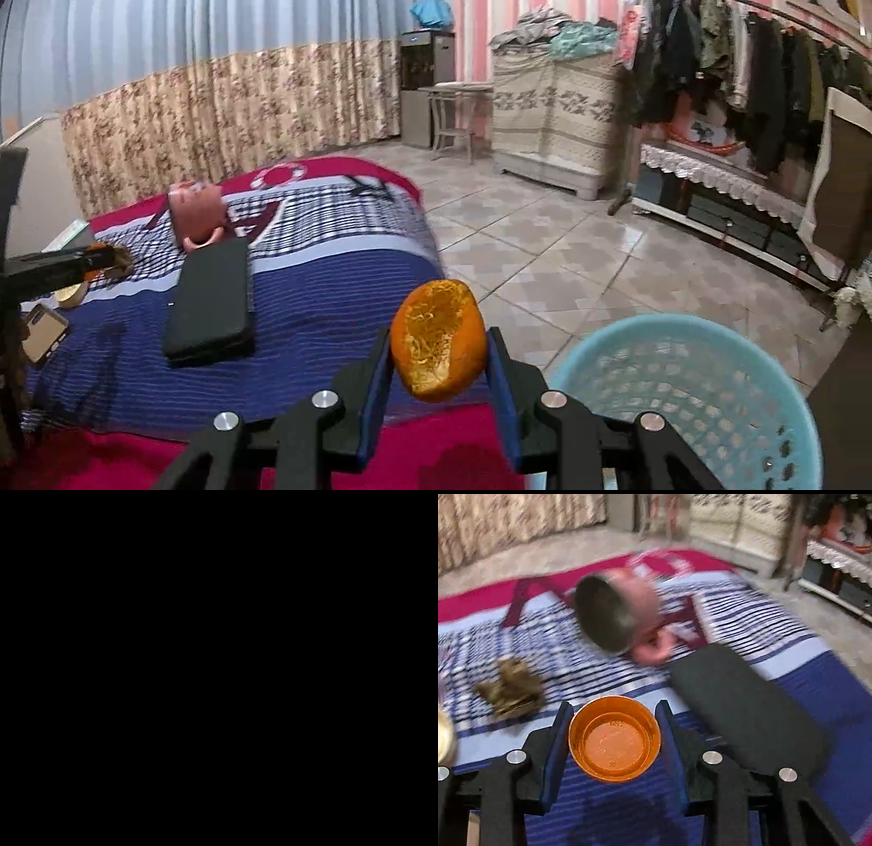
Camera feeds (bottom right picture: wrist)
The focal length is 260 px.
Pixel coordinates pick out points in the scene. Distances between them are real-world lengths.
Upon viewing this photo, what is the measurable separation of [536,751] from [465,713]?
150 millimetres

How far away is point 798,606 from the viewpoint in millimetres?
1501

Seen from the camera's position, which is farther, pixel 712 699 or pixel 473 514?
pixel 473 514

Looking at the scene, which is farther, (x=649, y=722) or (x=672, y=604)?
(x=672, y=604)

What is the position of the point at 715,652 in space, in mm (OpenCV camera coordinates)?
(57, -16, 237)

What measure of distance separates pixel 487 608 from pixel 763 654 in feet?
1.068

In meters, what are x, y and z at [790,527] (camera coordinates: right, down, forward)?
(1.065, -1.008, 1.548)

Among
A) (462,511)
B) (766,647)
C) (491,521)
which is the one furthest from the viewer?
(491,521)

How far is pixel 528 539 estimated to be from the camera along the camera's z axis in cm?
206.0

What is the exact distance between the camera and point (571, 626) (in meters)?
0.262

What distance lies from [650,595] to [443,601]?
11.21 inches

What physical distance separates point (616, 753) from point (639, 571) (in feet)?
0.969

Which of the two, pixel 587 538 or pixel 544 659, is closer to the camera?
pixel 544 659

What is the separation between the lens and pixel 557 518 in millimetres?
2147

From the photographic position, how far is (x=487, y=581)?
1.452m

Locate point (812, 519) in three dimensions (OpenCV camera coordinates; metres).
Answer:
(1.075, -0.911, 1.256)

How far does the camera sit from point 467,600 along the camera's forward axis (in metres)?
0.266

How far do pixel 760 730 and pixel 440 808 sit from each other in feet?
0.633

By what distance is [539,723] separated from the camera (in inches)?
7.31

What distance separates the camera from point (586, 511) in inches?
91.83

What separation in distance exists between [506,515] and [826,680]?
249.9cm

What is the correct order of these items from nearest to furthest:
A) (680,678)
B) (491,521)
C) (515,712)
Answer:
(515,712) → (680,678) → (491,521)

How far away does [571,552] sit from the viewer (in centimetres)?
187.7
